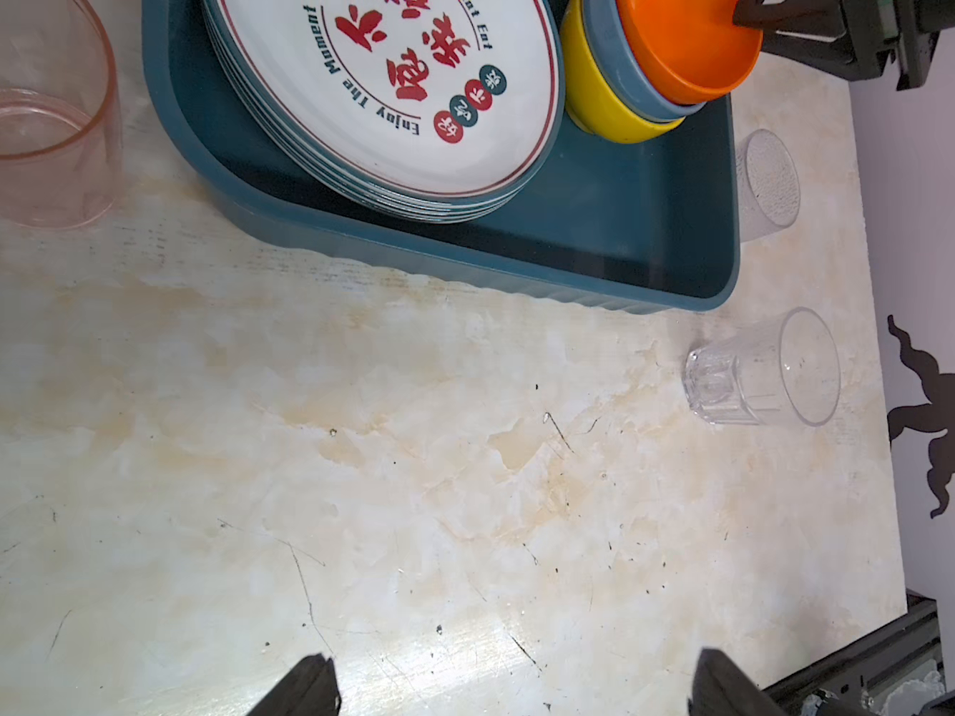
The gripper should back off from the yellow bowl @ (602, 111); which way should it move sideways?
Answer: left
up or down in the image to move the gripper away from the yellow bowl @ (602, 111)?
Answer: down
